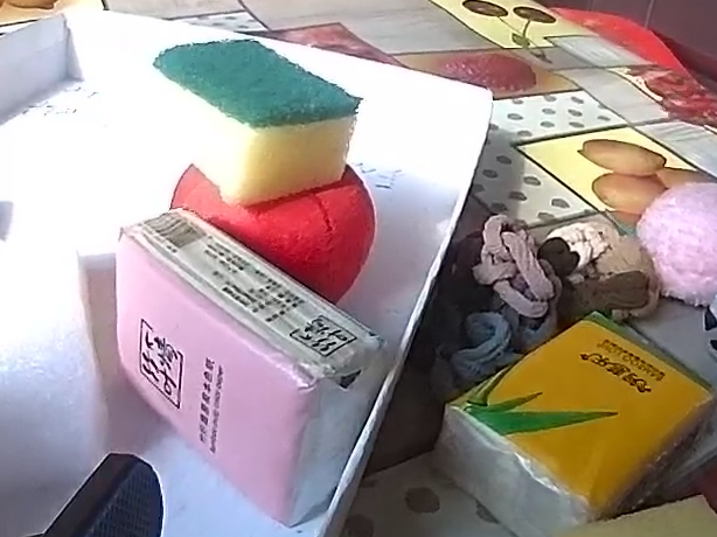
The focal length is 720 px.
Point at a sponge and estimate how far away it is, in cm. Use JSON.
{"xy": [269, 130], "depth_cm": 18.3}
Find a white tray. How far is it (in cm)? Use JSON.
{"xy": [35, 125], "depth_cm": 30.9}
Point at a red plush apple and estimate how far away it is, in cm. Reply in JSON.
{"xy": [321, 236], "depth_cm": 20.5}
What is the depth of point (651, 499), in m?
0.20
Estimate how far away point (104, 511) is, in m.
0.09
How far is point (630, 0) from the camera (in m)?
0.90
